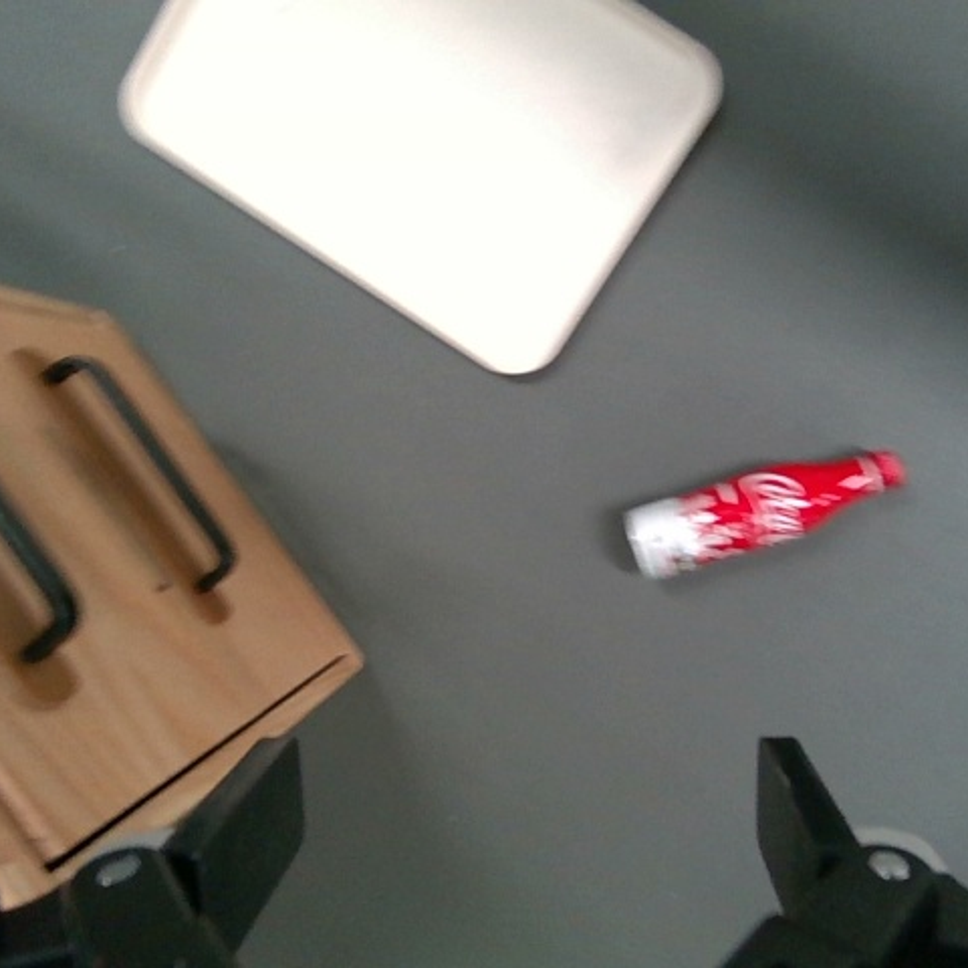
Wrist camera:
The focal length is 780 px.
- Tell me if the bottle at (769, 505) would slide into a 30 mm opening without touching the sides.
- Nope
